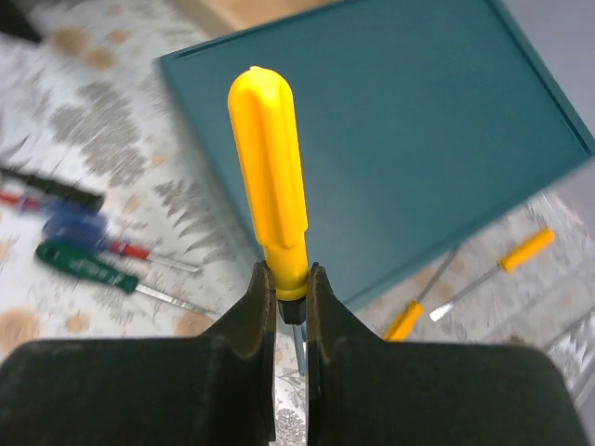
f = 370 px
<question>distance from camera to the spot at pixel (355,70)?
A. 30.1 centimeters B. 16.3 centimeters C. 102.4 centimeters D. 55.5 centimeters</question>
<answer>A</answer>
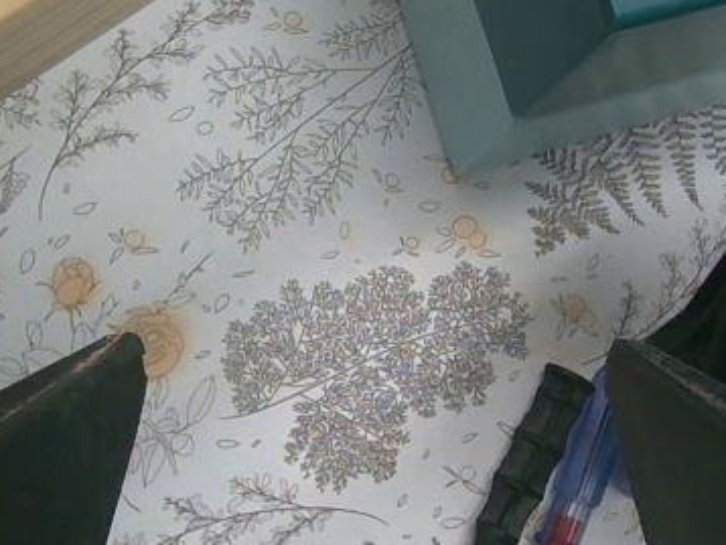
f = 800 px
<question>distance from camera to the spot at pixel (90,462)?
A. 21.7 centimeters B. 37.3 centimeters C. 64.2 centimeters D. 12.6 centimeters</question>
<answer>D</answer>
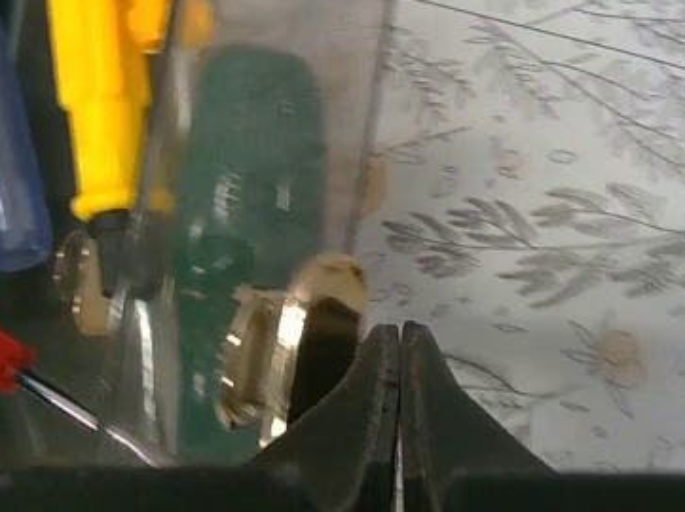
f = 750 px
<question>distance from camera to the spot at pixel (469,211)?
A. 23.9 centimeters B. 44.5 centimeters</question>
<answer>A</answer>
